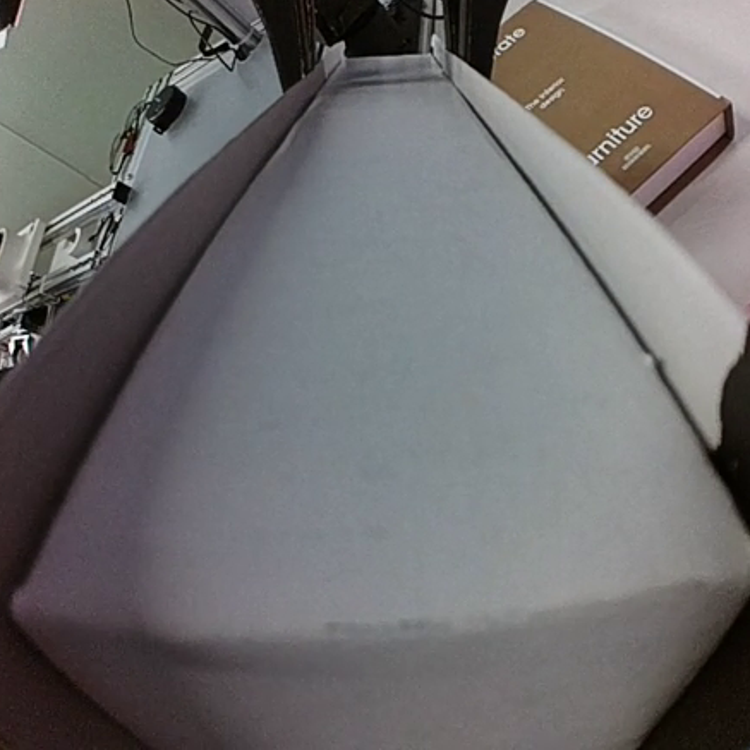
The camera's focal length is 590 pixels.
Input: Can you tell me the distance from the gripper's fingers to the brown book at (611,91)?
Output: My estimate: 393 mm.
